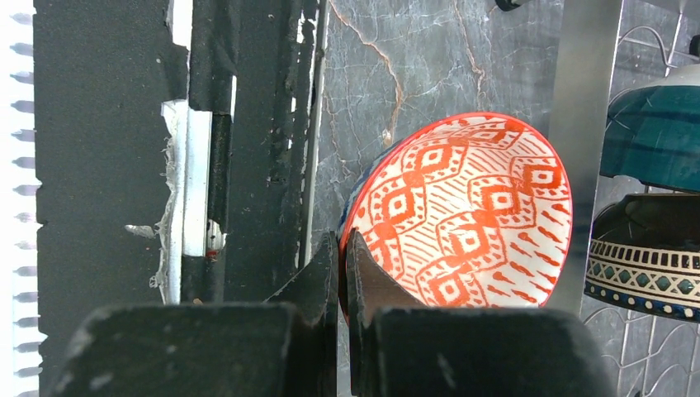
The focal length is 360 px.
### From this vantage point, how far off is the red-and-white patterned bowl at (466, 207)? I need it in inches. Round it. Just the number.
7

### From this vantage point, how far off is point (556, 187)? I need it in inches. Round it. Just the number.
6

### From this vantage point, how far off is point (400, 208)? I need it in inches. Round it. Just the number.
7

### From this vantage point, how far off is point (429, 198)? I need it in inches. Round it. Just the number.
7

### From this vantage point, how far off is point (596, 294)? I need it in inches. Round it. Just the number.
8

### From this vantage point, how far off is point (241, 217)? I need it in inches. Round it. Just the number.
7

